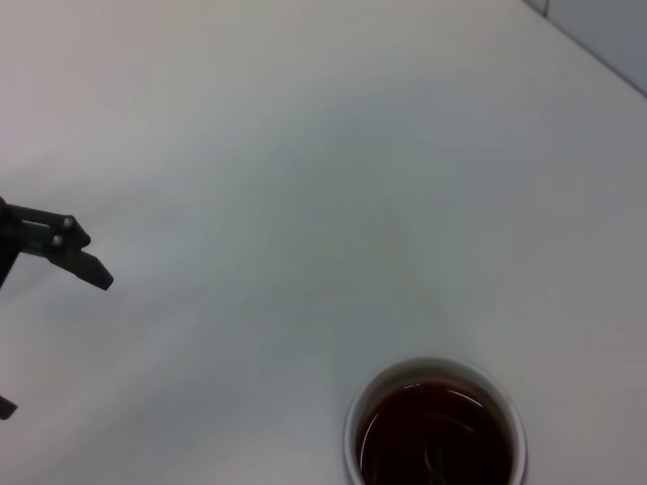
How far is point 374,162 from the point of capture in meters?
0.447

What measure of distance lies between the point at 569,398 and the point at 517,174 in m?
0.154

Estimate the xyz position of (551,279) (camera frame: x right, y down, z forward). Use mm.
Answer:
(139, 22, 387)

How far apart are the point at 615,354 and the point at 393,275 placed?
139mm

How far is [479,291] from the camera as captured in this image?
391 millimetres

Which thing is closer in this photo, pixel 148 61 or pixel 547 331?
pixel 547 331

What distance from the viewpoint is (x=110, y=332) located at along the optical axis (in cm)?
41.8

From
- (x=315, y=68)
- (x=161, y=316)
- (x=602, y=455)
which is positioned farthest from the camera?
(x=315, y=68)

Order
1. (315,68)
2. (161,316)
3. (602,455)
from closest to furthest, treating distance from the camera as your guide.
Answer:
1. (602,455)
2. (161,316)
3. (315,68)

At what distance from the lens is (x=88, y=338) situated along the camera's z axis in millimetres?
418

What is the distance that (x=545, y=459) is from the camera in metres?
0.342

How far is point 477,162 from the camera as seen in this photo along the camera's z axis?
434mm

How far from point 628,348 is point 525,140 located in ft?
0.516

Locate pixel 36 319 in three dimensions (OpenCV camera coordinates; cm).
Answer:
(-20.5, 5.3, 43.1)

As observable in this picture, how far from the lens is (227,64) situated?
1.690ft

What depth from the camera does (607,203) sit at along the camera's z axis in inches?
15.91

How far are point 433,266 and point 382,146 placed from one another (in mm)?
105

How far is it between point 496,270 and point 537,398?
83 millimetres

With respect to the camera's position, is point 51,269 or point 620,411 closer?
point 620,411

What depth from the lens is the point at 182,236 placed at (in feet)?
1.456

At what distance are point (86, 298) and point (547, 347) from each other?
1.012 feet

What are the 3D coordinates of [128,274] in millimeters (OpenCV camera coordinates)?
(-143, 22, 436)
